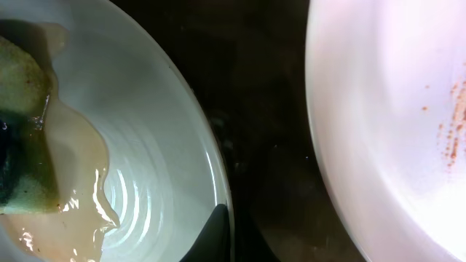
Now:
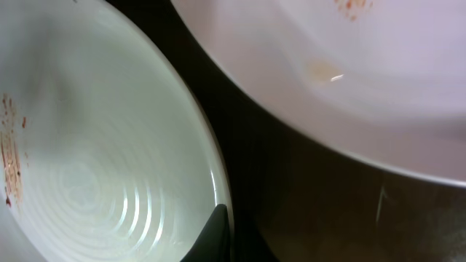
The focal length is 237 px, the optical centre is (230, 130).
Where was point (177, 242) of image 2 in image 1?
out of view
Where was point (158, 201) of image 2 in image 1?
out of view
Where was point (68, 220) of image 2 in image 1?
out of view
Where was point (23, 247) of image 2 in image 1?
out of view
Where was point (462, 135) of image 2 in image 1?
out of view
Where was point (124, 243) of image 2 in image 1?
out of view
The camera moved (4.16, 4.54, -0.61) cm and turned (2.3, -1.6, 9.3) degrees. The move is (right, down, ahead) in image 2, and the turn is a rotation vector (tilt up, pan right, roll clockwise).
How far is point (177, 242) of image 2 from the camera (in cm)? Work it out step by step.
Match in image 1: out of view, so can't triangulate
Depth by eye ≈ 11.9 cm
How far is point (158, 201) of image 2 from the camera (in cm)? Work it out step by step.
Match in image 1: out of view, so can't triangulate
Depth by eye ≈ 12.0 cm
